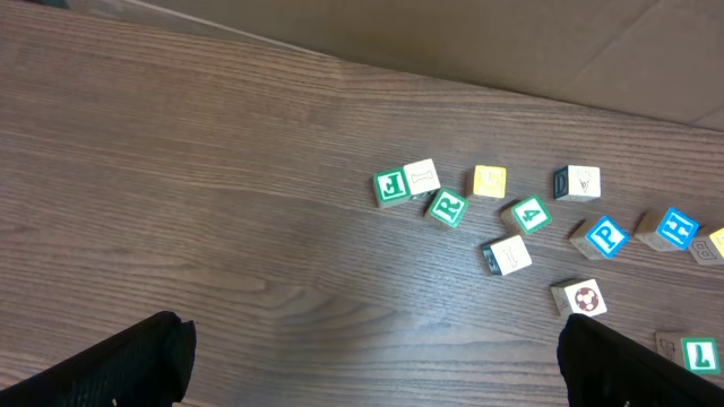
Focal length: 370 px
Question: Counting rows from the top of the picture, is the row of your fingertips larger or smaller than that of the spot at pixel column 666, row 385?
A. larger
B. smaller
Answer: B

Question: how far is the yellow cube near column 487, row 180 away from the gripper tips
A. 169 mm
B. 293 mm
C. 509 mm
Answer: B

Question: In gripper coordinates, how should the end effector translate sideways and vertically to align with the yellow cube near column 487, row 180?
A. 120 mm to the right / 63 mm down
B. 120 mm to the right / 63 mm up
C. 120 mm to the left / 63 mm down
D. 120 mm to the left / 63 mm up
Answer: A

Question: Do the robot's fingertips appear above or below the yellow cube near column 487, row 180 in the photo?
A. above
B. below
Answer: B

